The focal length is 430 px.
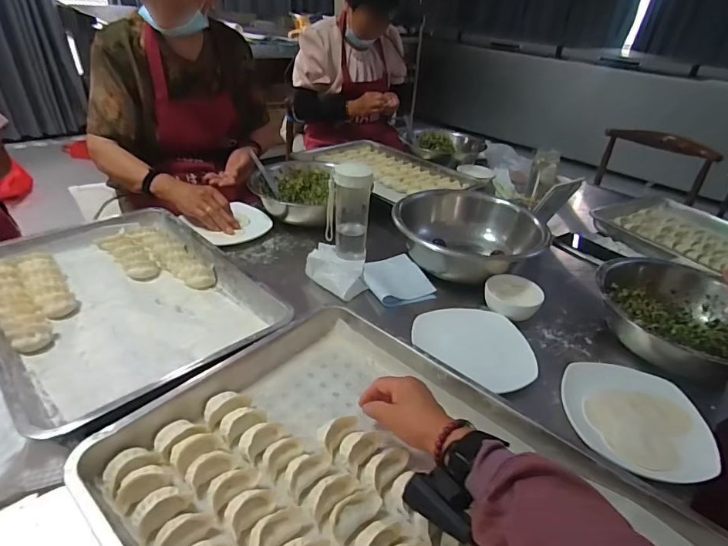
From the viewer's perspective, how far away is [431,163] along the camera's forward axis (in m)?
1.42

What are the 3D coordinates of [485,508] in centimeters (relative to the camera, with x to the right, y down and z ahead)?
(10.1, 19.4, 35.0)

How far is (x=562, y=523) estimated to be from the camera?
0.956ft

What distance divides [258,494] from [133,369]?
10.87 inches

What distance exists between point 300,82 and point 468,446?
1530 millimetres

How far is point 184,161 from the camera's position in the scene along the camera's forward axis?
1.18 m

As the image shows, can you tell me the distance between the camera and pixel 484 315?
0.72 meters

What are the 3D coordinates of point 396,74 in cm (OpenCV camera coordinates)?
(13.7, -83.6, 179.8)

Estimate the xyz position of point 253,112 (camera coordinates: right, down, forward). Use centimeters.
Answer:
(-32.0, -46.8, 126.3)

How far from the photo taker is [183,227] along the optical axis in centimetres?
88.8

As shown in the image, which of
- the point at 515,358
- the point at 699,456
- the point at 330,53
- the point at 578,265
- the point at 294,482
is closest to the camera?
the point at 294,482

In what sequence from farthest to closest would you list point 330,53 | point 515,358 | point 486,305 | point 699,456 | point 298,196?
point 330,53 > point 298,196 > point 486,305 > point 515,358 > point 699,456

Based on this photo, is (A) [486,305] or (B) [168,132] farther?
(B) [168,132]

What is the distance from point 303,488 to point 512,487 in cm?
22.9

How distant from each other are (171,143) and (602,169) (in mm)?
1863

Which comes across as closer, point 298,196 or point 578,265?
point 578,265

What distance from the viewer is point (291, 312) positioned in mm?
669

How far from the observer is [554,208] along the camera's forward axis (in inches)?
40.39

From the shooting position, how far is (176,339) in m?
0.66

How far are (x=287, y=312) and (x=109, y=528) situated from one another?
34.3 cm

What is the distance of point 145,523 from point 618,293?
30.01 inches

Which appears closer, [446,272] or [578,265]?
[446,272]

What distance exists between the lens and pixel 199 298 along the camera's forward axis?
2.484 feet
